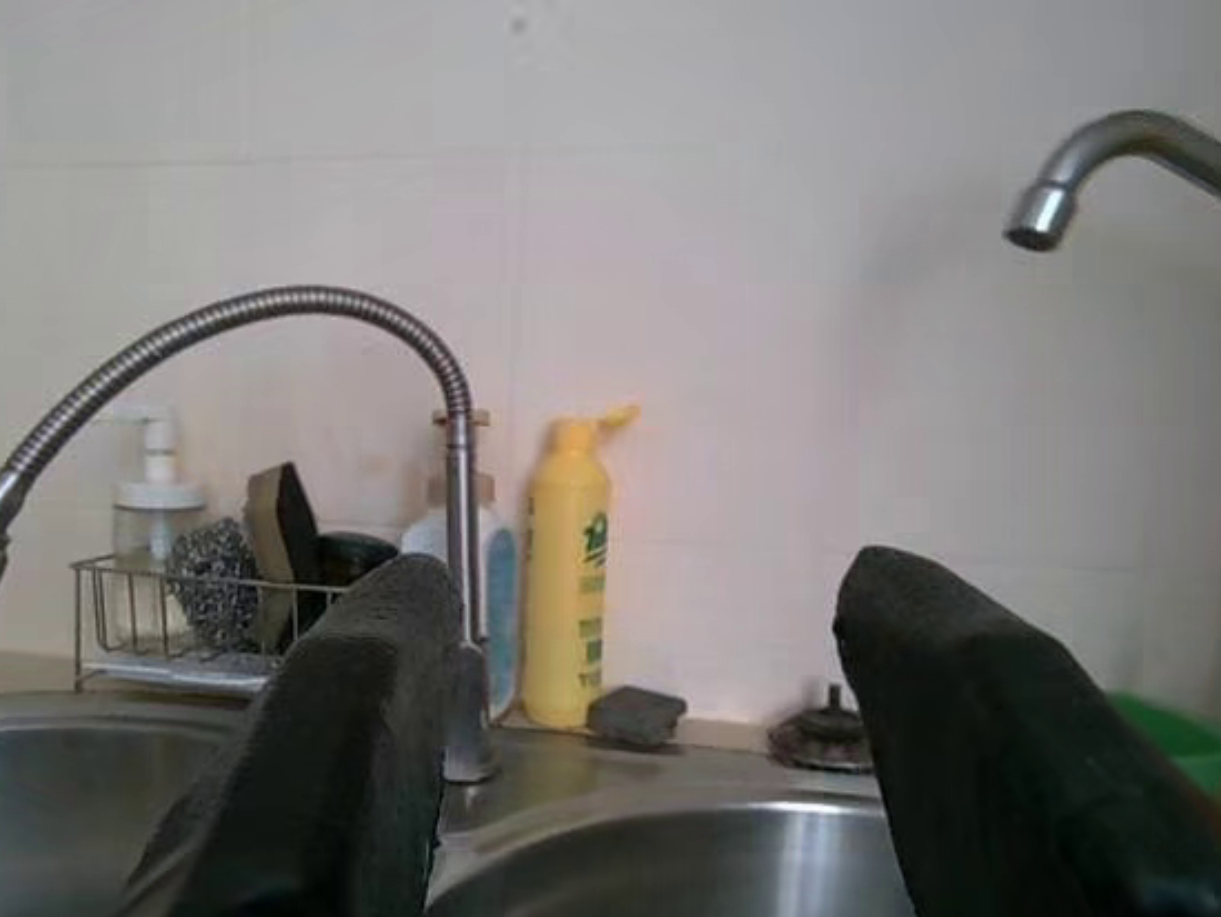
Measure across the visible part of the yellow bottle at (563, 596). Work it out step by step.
True span ≈ 19.4 cm
Edge pixels: (547, 727), (587, 417)
Apparent span = sqrt((587 - 547)^2 + (727 - 417)^2) = 313 px
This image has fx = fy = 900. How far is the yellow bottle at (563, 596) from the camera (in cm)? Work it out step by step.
Depth = focal length * true span / apparent span = 900 * 19.4 / 313 = 55.8 cm
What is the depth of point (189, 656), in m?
0.58
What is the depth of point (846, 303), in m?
0.55
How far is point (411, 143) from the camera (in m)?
0.60
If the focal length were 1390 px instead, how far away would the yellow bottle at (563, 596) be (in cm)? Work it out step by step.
Depth = focal length * true span / apparent span = 1390 * 19.4 / 313 = 86.2 cm
